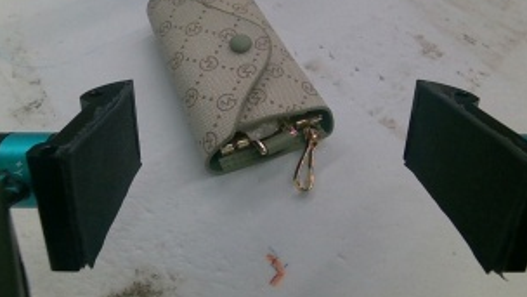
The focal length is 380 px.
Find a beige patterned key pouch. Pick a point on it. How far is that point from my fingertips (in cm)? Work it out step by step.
Where the fingertips would meet: at (271, 124), depth ≈ 11.4 cm
Beige patterned key pouch: at (259, 112), depth ≈ 15.9 cm
Forward = object depth − fingertip depth = 15.9 − 11.4 = 4.5 cm
Right of the fingertips ≈ -0.1 cm
Down from the fingertips ≈ -0.2 cm
Total distance = √(forward² + right² + down²) = √(4.5² + (-0.1)² + (-0.2)²) = 4.5 cm
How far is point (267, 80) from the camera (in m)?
0.170
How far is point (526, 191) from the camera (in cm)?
6.7
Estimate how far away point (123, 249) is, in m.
0.143
